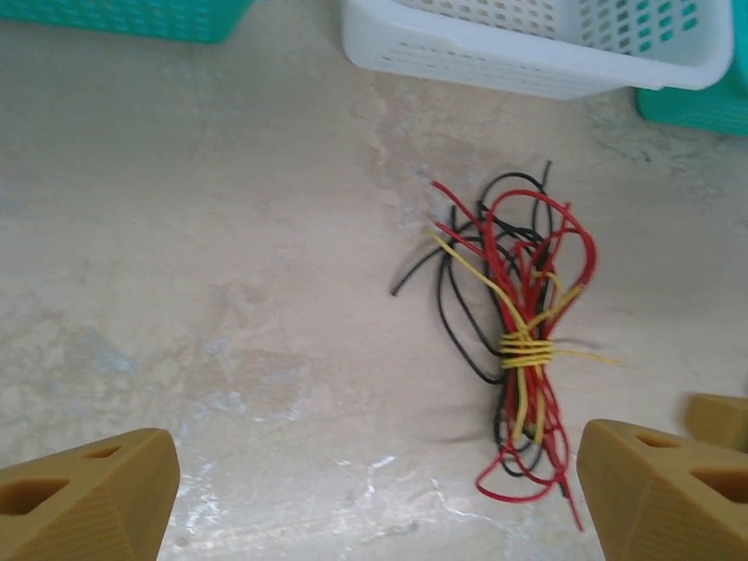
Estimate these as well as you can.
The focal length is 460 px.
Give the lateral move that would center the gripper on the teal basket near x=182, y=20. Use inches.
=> left 4.0 in
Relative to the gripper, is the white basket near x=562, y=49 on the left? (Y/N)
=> N
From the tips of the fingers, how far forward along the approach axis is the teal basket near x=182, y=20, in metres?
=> 0.205 m
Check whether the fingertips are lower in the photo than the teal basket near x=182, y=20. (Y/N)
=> Y
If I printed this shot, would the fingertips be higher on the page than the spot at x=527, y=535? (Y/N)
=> Y
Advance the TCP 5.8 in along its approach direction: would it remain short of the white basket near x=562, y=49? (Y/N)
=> Y
